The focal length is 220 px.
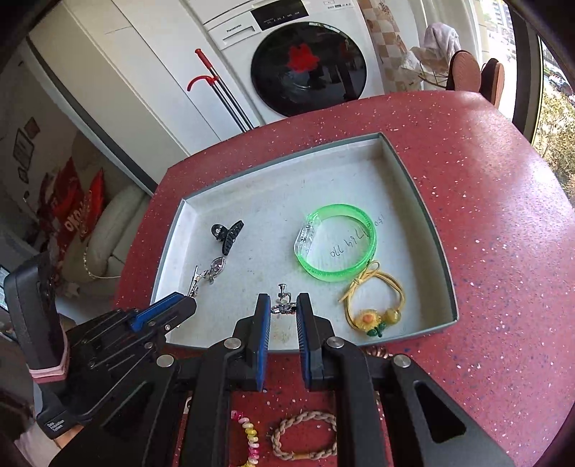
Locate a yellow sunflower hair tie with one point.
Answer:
[373,301]

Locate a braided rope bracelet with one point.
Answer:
(305, 434)

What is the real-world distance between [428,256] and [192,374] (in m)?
0.17

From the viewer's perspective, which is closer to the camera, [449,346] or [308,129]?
[449,346]

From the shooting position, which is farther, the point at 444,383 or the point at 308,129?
the point at 308,129

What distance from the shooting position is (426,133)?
0.23 m

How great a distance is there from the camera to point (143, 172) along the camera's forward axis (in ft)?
2.79

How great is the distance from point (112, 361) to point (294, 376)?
0.14 m

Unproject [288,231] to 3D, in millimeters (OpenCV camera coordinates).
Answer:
(7, -14, 230)

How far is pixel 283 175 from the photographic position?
0.27 meters

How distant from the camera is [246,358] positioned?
0.07m

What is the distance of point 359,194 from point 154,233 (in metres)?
0.36

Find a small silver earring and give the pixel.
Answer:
[281, 299]

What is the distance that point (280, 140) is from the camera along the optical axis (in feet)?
1.12

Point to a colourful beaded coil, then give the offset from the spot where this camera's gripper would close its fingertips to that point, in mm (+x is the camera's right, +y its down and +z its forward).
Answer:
[249, 434], offset (-28, 124, 6)

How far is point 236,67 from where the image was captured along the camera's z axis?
27.39 inches

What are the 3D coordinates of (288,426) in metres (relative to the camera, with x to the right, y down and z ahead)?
(0.006, 0.144, 0.132)

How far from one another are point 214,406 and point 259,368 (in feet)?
0.08

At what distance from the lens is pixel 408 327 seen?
0.14 m

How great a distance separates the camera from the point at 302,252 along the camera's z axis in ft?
0.65

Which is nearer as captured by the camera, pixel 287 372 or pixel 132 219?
pixel 287 372
